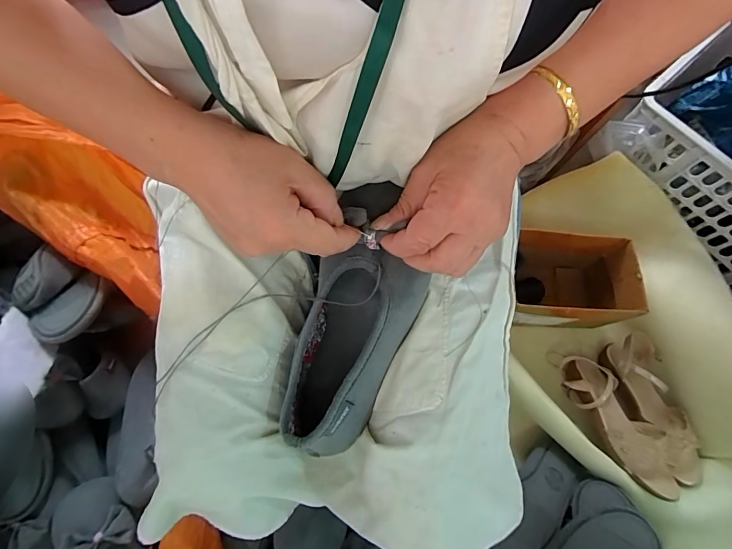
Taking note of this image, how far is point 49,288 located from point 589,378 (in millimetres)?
899

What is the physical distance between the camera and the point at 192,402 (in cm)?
30.8

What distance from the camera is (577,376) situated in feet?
2.43

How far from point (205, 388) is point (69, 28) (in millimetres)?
251

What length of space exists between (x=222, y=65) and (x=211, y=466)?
0.27 m

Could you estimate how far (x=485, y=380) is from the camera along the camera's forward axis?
33.2cm

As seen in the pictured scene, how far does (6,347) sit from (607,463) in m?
0.88

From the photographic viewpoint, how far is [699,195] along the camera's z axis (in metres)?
0.70

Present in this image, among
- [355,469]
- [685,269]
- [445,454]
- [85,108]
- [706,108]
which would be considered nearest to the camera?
[85,108]

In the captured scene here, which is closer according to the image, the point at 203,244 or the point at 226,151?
the point at 226,151

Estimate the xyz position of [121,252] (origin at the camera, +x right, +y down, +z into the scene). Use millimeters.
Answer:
(-365, -33, 587)

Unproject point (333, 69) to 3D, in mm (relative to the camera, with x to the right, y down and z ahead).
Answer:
(-16, -105, 200)

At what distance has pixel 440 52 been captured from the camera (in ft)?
0.60

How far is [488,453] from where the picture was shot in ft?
1.03

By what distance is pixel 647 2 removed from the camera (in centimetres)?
24.6

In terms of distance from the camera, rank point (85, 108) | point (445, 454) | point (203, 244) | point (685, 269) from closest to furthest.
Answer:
point (85, 108) → point (445, 454) → point (203, 244) → point (685, 269)

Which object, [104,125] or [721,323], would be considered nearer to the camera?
[104,125]

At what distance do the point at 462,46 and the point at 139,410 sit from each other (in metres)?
0.64

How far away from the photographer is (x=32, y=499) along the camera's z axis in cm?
52.1

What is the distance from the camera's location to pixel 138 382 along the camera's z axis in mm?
618

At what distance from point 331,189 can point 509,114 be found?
135 mm

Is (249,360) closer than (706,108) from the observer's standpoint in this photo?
Yes

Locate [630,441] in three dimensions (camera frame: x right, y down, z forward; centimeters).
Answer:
(44.2, 27.8, 65.7)
